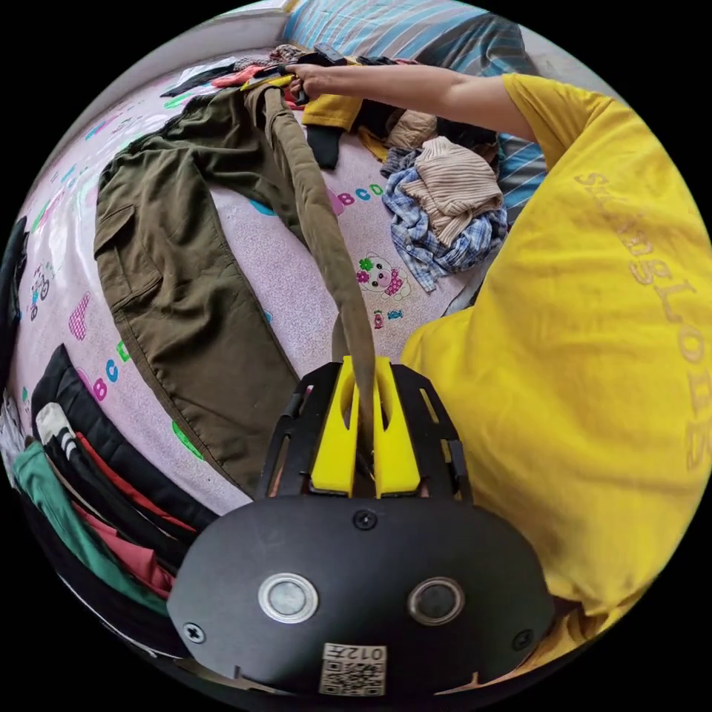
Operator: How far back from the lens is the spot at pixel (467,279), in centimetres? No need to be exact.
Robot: 63
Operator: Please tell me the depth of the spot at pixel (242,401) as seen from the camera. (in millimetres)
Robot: 315
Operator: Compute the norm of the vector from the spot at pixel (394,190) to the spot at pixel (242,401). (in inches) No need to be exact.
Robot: 27
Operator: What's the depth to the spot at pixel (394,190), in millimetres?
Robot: 486
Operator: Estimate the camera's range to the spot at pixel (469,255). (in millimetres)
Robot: 548
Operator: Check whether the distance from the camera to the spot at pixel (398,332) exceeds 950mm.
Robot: No
